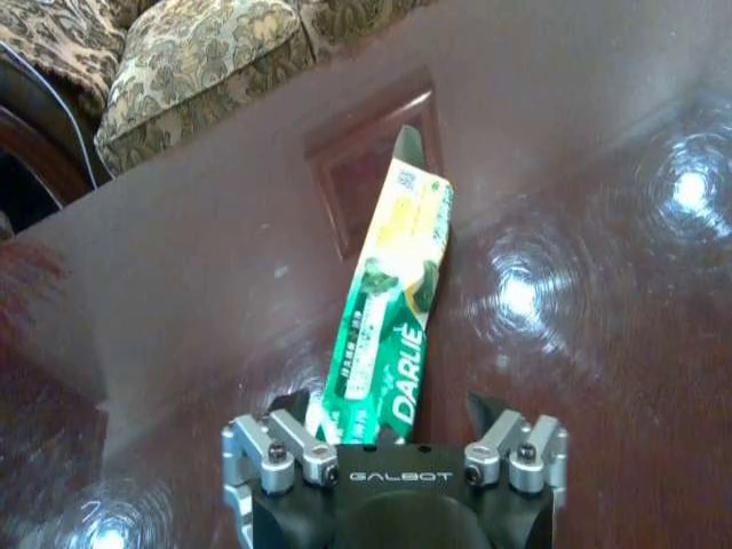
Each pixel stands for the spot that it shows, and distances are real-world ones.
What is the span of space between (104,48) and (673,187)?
1.24 meters

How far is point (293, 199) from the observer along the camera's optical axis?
0.41 meters

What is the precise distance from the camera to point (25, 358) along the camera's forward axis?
390 millimetres

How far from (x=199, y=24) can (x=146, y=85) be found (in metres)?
0.18

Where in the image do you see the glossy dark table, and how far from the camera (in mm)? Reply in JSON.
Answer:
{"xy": [595, 378], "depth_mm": 236}

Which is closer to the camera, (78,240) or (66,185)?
(78,240)

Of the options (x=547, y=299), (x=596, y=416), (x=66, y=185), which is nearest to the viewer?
(x=596, y=416)

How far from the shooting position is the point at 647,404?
0.725 ft

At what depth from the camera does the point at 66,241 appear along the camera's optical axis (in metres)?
0.49

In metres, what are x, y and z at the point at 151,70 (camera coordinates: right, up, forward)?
(-0.501, 0.365, 0.856)

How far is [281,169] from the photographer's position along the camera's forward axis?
441 millimetres

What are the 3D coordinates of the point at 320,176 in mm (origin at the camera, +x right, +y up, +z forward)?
(-53, 87, 415)

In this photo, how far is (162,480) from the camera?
27.9 cm

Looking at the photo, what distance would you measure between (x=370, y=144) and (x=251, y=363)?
224 millimetres

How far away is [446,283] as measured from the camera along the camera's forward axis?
0.30m

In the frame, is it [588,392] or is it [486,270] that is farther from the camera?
[486,270]

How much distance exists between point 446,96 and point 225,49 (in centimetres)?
62.5

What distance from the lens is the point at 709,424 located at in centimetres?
20.8
